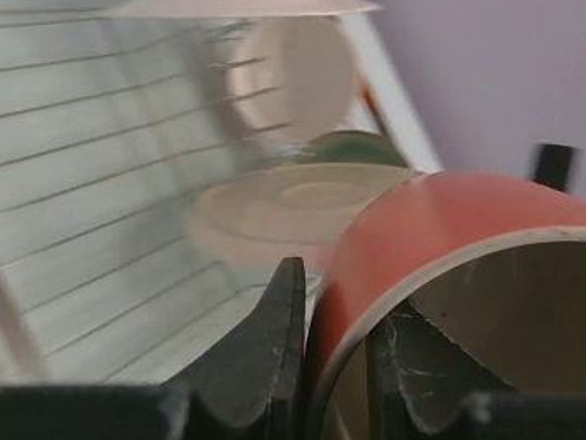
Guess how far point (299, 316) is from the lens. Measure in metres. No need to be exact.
0.11 m, roughly.
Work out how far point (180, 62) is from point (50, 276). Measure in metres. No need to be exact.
It's about 0.24 m.
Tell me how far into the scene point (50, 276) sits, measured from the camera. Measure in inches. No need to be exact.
About 17 in.
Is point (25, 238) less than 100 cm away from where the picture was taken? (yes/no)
yes
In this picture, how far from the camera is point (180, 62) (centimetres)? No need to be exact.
It's 60 cm away.
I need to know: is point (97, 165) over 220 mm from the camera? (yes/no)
yes
